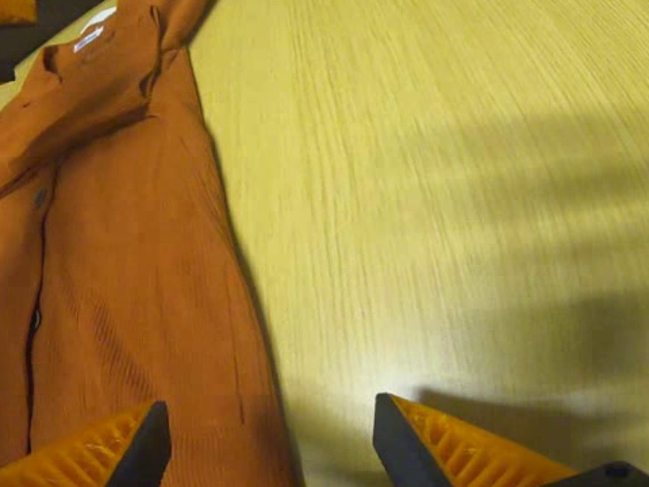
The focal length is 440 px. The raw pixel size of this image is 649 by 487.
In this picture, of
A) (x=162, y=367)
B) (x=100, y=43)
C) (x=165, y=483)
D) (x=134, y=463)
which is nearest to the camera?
(x=134, y=463)

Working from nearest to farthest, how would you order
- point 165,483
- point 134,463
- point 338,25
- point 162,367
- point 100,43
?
1. point 134,463
2. point 165,483
3. point 162,367
4. point 338,25
5. point 100,43

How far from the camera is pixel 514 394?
0.152 meters

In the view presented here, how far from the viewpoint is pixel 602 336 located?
14.6cm

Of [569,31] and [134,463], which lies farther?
[569,31]

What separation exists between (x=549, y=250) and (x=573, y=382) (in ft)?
0.206

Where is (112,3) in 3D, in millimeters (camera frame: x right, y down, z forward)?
(-312, -417, 509)

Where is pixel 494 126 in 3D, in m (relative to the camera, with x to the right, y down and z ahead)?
(0.087, -0.065, 0.200)

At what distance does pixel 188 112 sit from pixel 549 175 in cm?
23.5

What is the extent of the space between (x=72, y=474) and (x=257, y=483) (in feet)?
0.356

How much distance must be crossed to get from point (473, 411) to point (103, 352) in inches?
7.97

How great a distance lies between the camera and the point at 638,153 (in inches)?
6.40

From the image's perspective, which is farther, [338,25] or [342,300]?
[338,25]

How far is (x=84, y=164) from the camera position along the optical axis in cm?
32.3

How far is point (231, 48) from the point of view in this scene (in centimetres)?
31.6

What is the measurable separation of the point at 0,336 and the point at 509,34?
45.0 cm

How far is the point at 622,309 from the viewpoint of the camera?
14.6 cm

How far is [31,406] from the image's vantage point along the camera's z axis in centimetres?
23.8

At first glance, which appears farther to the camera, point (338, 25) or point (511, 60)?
point (338, 25)

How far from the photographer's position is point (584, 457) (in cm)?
12.9

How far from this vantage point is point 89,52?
1.458ft

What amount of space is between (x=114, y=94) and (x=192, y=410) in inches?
11.73

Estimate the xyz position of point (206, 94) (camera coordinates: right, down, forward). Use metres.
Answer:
(-0.088, -0.129, 0.304)
